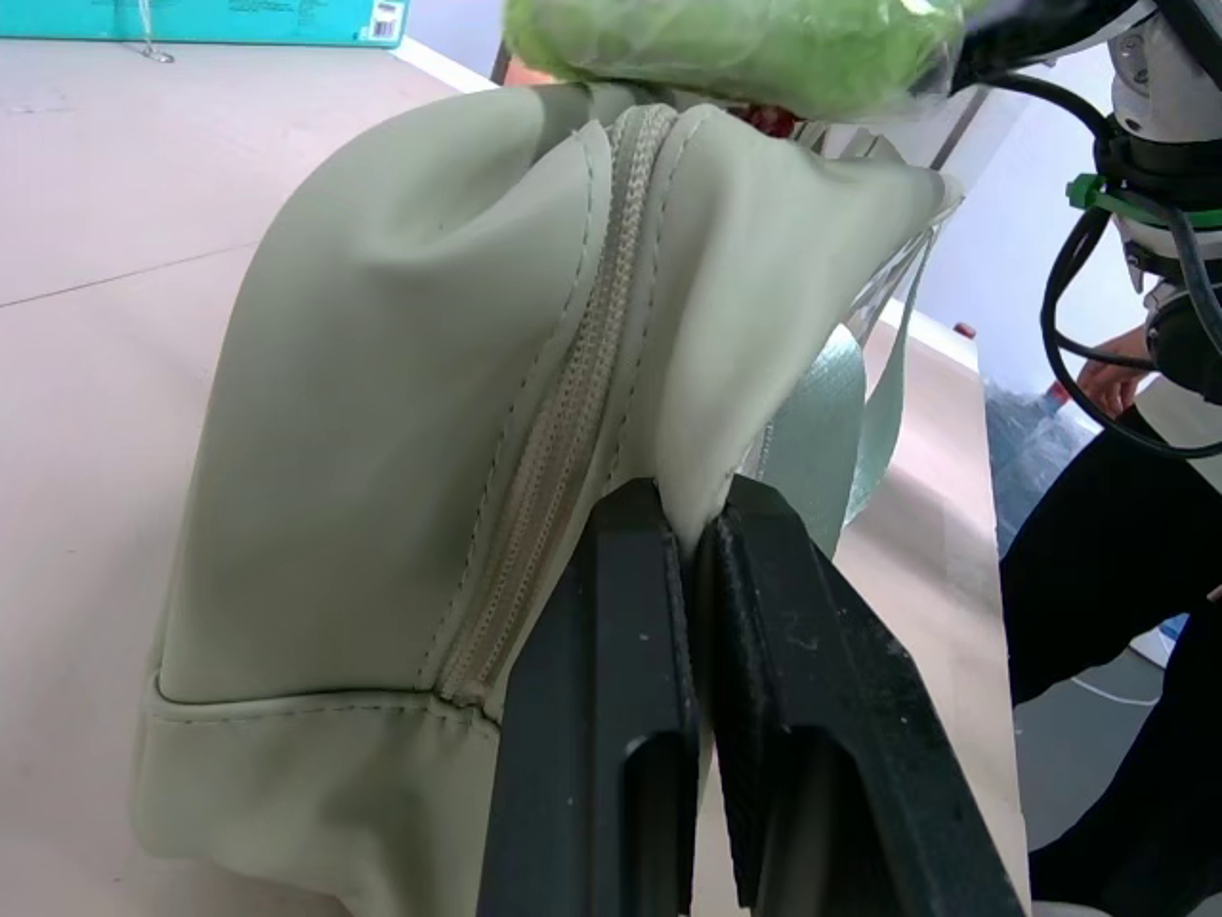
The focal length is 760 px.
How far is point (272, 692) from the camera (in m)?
0.107
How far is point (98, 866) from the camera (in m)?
0.139
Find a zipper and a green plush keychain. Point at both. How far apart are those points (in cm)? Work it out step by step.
Zipper: at (548, 478), depth ~ 10.1 cm
Green plush keychain: at (821, 58), depth ~ 10.2 cm
Difference across the image ~ 6.9 cm
Depth difference = 10.2 - 10.1 = 0.1 cm
Straight-line distance = sqrt(difference across the image**2 + depth difference**2) = sqrt(6.9**2 + 0.1**2) = 6.9 cm
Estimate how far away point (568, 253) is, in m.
0.095
